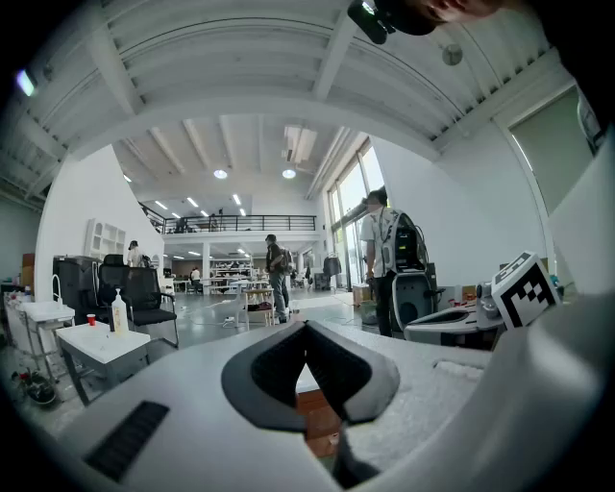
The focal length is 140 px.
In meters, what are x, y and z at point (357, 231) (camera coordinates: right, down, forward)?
(1.596, -0.500, 4.408)

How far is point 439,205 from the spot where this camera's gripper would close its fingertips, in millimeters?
2687

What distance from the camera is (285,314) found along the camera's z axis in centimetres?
249.1

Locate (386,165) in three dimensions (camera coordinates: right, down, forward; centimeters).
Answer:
(174.7, -178.6, 271.7)

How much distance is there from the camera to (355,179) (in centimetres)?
441.1

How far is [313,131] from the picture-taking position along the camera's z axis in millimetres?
4055

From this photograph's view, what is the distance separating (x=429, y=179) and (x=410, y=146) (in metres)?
0.730

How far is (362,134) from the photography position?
3374 mm

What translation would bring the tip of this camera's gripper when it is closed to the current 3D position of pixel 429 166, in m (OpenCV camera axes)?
(1.983, -1.368, 1.673)

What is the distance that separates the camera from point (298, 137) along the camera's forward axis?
13.823ft

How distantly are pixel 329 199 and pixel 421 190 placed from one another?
439.7cm

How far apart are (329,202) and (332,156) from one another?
2.037 metres

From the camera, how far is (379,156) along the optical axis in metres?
2.903

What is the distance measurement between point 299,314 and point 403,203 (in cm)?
303.3

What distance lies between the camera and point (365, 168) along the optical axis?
384.5 cm

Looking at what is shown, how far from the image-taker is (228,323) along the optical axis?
2.248 metres

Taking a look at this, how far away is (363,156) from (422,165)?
244.6 cm

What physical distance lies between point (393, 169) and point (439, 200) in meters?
1.253

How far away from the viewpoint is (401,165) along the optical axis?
235.2 centimetres

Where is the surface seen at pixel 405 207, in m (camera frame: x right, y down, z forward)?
(1.868, -0.756, 2.392)
